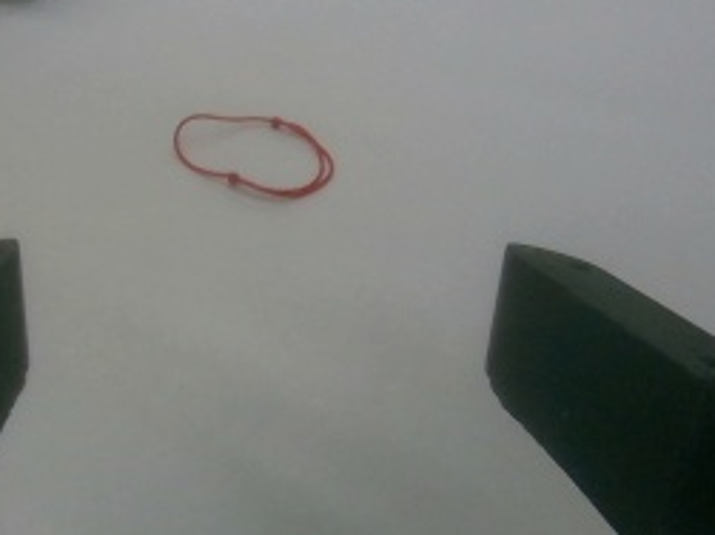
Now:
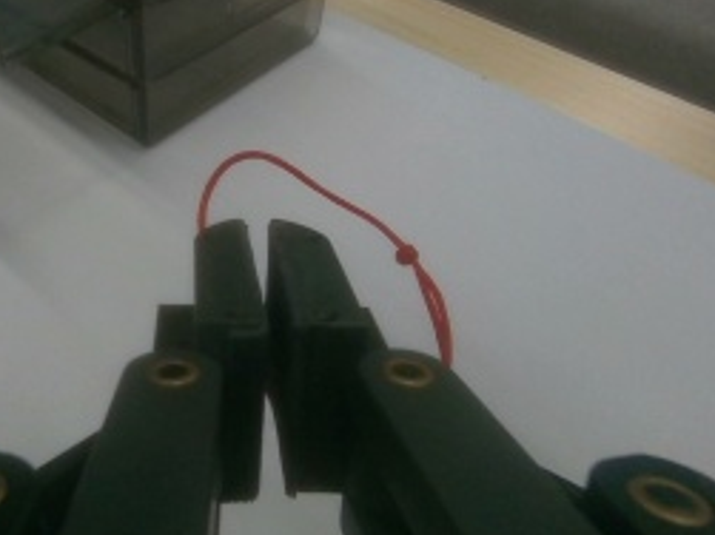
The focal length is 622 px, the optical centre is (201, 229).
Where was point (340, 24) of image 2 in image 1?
out of view
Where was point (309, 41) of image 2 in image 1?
out of view
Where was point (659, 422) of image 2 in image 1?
[382, 33]
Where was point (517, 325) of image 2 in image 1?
[292, 16]
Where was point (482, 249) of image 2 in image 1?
out of view
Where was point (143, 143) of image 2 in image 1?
out of view
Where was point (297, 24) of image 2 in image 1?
out of view
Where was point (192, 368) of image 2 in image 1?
on the gripper
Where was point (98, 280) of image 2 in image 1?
[10, 57]
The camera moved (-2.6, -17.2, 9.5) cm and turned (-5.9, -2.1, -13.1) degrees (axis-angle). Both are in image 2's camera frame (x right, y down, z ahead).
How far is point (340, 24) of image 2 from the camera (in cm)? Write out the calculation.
Match in image 1: out of view, so can't triangulate
Depth by eye ≈ 36.4 cm
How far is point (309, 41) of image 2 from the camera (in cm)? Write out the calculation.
Match in image 1: out of view, so can't triangulate
Depth by eye ≈ 34.3 cm
